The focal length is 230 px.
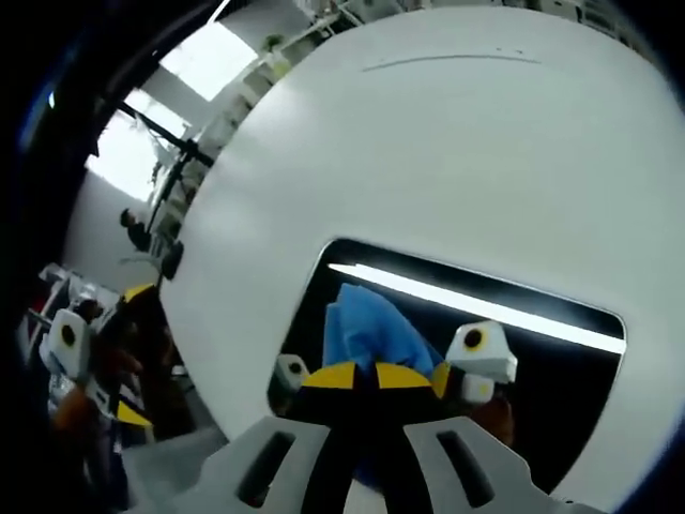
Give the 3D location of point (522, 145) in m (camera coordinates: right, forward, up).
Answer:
(0.135, 0.125, 0.094)

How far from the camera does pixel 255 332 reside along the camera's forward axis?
19.9 centimetres

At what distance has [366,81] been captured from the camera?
267 mm

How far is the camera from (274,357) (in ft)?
0.580

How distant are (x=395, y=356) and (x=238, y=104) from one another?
5.017 metres

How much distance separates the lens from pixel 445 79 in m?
0.190

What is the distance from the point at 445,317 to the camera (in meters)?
0.120

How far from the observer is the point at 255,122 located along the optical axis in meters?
0.464

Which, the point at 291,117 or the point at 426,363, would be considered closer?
the point at 426,363

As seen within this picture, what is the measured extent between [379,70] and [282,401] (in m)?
0.454

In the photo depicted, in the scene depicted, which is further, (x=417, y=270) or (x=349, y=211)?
(x=349, y=211)

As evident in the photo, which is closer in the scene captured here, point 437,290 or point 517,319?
point 517,319

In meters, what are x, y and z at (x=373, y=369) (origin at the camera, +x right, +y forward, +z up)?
(0.009, 0.101, -0.052)

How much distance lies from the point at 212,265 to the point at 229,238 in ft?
0.173

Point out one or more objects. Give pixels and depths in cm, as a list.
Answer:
- blue cloth [370, 322]: 12.0 cm

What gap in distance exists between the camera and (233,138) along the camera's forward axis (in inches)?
20.62

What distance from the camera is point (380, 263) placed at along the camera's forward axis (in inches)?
6.00

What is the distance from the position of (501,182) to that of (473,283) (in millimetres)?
78
